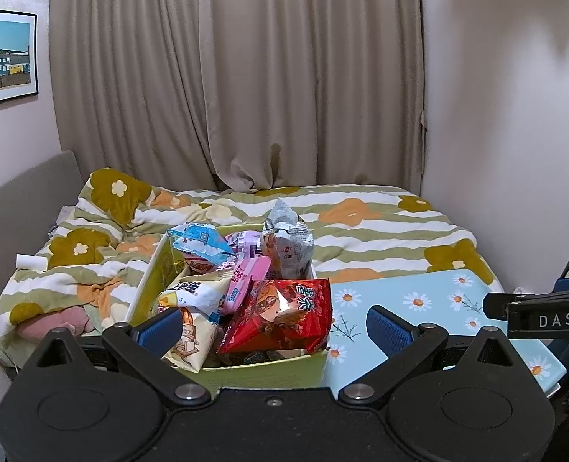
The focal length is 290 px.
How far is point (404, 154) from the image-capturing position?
1.588m

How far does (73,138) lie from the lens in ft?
4.260

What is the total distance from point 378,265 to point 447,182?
79.8 cm

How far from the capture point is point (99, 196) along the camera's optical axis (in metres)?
1.096

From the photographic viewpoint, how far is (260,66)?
4.180 feet

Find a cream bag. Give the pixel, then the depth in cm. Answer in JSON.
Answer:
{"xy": [191, 315], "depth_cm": 27.4}

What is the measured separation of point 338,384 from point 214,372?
197 millimetres

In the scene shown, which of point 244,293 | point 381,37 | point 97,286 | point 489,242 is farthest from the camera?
point 381,37

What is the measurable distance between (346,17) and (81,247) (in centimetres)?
167.5

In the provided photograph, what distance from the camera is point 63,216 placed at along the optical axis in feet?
3.621

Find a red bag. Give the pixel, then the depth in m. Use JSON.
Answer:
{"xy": [283, 315], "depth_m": 0.275}

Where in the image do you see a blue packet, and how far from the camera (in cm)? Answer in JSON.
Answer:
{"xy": [199, 240], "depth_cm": 39.6}

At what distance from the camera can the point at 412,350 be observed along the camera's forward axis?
0.079 m

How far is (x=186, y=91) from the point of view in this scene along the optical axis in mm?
1290

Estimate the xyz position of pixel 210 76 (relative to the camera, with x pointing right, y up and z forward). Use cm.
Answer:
(-35.7, 76.7, 122.3)

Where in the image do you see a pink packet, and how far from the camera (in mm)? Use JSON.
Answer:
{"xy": [245, 281], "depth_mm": 367}

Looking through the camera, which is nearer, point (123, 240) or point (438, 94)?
point (123, 240)

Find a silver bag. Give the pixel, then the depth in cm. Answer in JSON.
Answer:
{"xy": [289, 242], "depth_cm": 38.4}

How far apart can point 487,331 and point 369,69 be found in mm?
1601

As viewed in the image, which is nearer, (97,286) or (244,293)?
(244,293)

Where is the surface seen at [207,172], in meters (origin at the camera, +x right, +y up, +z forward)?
(-0.436, 0.334, 1.558)

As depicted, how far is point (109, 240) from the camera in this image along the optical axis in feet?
3.325

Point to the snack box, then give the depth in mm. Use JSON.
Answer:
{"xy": [264, 373], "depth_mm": 276}
